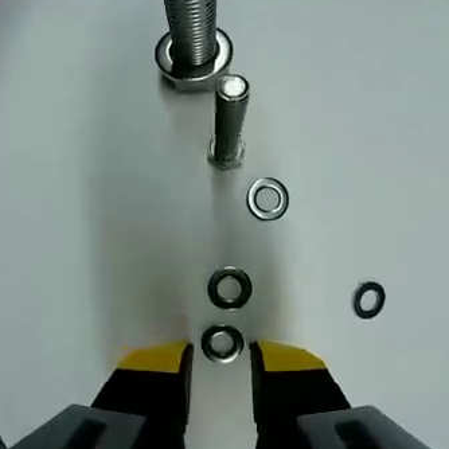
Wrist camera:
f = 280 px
Looking at the small washer at x=265, y=183, how wide is it? Answer in centimeters. 1.9
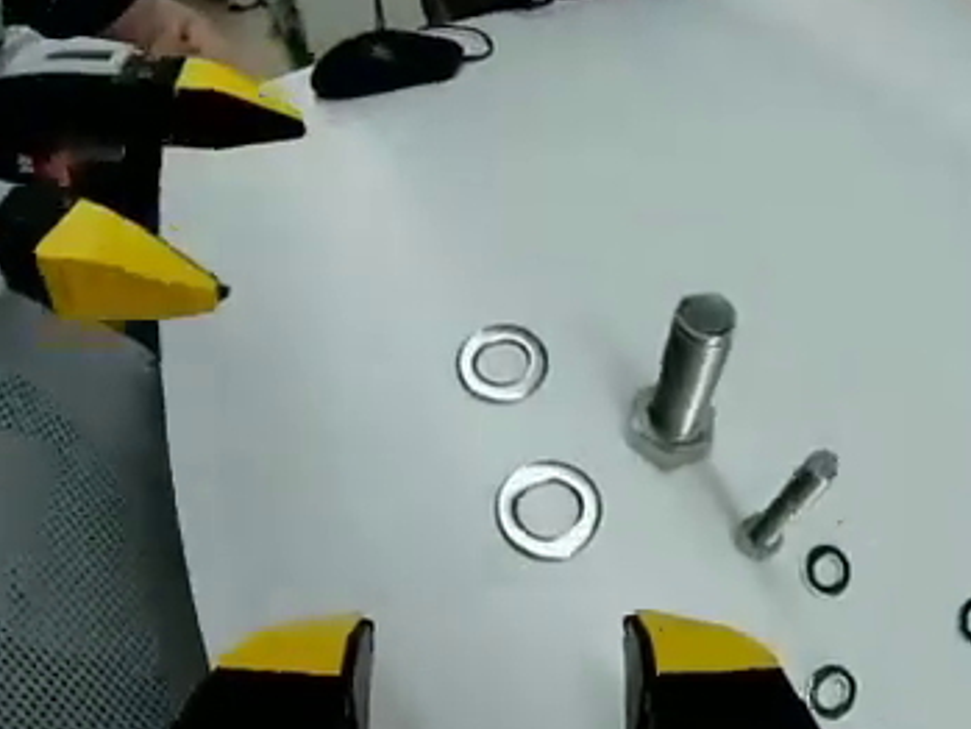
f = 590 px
Looking at the silver washer at x=543, y=474, how wide is it? Answer in centimeters. 3.6
